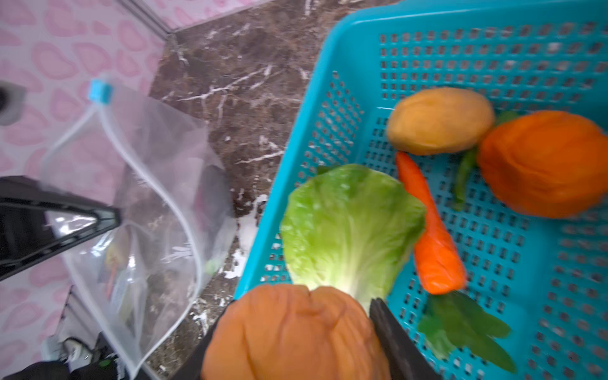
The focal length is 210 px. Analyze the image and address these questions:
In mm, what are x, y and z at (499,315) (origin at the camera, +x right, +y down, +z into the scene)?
(182, 109, 197)

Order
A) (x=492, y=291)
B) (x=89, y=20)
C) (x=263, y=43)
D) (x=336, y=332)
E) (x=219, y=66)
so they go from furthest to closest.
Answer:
(x=89, y=20), (x=219, y=66), (x=263, y=43), (x=492, y=291), (x=336, y=332)

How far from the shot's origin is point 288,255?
7.47 inches

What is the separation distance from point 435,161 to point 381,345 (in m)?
0.224

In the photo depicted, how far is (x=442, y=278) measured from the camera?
19.4cm

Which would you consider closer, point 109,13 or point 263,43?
point 263,43

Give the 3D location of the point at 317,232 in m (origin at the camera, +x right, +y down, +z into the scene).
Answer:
(0.012, 0.033, 0.179)

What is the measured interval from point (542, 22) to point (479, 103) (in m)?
0.057

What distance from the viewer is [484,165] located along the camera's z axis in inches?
7.69

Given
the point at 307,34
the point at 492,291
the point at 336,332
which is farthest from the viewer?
the point at 307,34

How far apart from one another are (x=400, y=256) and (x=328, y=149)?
0.127m

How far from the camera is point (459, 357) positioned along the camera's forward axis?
20.2cm

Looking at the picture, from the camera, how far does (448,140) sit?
20.1 centimetres

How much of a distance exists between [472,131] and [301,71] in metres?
0.273

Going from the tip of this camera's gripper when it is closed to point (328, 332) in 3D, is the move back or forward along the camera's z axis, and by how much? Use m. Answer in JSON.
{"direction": "back", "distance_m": 0.021}

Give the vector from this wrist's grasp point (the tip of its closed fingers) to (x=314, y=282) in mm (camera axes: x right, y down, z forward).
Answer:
(11, 25, 91)

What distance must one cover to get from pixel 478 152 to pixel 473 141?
0.040 ft

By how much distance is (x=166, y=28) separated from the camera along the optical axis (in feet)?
2.122

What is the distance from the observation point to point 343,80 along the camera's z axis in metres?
0.234

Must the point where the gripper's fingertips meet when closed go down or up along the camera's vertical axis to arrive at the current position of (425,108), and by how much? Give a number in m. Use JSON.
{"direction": "up", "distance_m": 0.123}

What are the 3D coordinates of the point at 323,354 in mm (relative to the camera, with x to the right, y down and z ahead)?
(7, 49, 67)

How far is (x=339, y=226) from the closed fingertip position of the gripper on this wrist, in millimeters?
90

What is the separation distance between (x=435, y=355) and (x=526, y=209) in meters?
0.179

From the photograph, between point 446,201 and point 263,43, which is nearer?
point 446,201

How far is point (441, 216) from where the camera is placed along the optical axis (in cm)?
23.4

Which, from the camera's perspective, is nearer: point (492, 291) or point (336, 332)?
point (336, 332)

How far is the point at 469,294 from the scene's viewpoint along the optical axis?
0.209m
